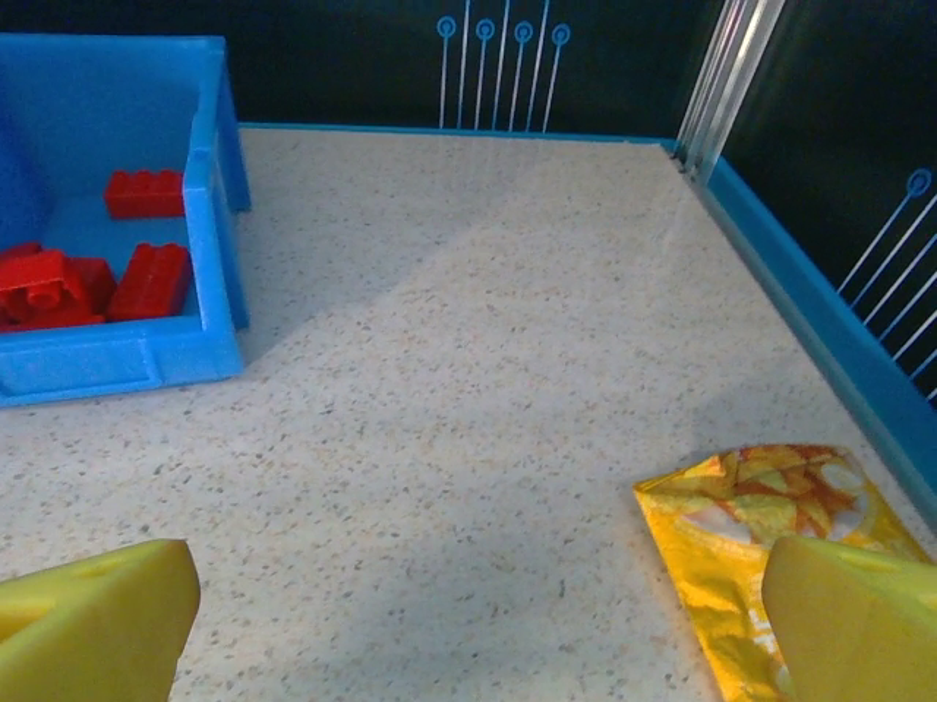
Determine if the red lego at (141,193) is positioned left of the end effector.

yes

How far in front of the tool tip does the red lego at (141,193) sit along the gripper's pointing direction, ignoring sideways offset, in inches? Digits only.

13.7

